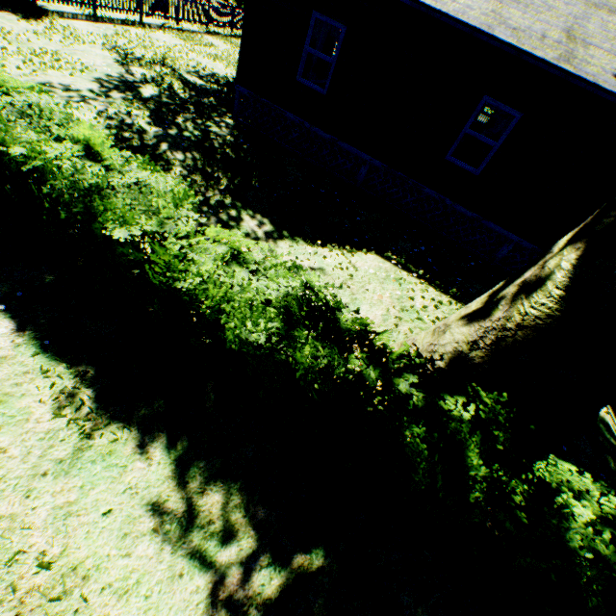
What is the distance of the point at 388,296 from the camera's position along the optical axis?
6.08 metres

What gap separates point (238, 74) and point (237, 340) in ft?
34.6

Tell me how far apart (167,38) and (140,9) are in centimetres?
205

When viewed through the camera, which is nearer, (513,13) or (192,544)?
(192,544)

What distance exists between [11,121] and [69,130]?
60 cm

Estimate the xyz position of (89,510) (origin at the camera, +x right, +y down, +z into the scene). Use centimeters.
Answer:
(-206, 191, 290)

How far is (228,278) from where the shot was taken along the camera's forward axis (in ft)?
10.7

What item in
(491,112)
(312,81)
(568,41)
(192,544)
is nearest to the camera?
(192,544)

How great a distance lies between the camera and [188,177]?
7.47m

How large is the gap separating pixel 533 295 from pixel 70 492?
203 inches

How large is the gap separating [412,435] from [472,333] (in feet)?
5.81

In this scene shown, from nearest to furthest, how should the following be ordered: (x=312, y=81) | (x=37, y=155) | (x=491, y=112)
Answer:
(x=37, y=155), (x=312, y=81), (x=491, y=112)

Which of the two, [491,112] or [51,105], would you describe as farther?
[491,112]

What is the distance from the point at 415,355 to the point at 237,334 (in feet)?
6.48

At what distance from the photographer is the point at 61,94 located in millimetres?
8148

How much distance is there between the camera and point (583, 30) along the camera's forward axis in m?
6.96

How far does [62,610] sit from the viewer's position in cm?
243

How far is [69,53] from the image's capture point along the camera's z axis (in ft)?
33.1

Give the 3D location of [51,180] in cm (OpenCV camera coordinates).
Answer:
(-306, -152, 367)

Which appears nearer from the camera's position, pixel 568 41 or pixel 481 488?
pixel 481 488

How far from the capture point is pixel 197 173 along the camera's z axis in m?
7.63

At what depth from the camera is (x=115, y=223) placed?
3355 millimetres

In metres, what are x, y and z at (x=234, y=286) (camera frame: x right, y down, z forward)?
(-0.87, -0.25, 3.62)
